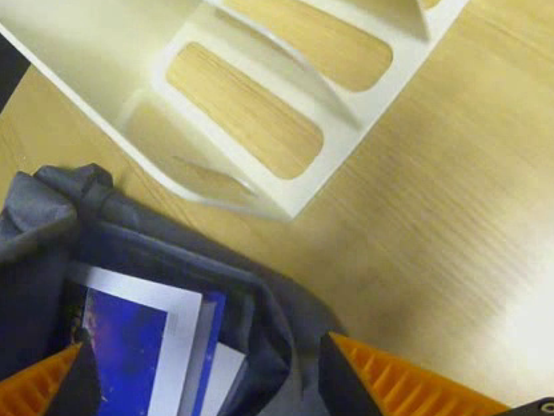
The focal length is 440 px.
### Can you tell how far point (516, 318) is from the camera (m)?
About 0.255 m.

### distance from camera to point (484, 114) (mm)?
About 278 mm.

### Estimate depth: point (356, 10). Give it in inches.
About 11.7 in.

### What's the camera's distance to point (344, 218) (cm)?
About 30.8 cm.

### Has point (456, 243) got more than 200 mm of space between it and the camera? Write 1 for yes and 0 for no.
1

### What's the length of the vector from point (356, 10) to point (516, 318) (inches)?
About 11.0 in.

